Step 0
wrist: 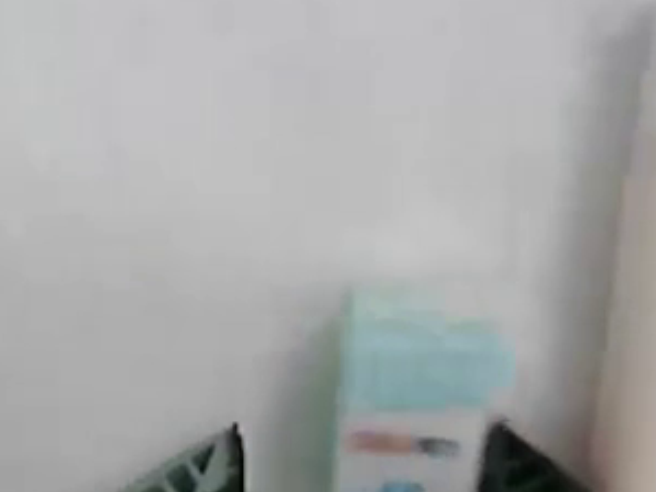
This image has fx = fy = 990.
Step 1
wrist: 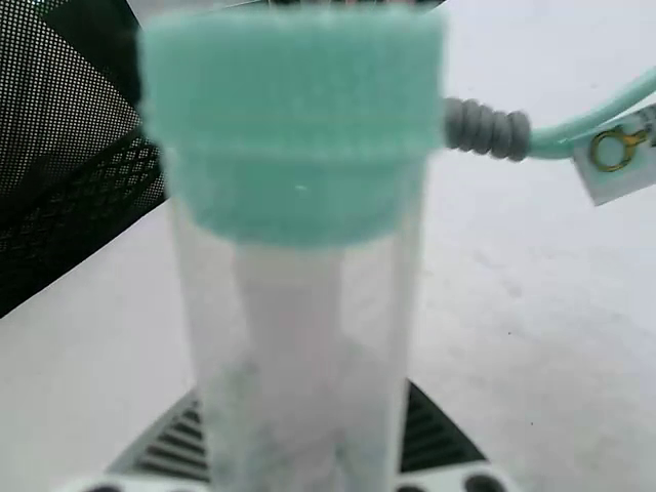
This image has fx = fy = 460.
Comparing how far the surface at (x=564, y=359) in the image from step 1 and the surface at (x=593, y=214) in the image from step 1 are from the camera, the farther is the surface at (x=593, y=214) in the image from step 1.
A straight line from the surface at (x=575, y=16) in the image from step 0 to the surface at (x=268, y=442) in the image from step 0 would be 3in long.
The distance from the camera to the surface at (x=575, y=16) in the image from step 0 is 5in.
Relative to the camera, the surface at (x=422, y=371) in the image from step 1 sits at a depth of 9in.
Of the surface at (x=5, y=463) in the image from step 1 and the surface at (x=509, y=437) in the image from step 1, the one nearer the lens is the surface at (x=509, y=437) in the image from step 1.
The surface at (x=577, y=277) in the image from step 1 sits 9in from the camera.
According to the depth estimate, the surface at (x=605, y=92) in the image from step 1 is 12in from the camera.
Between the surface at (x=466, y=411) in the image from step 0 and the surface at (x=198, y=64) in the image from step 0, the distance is 2in.
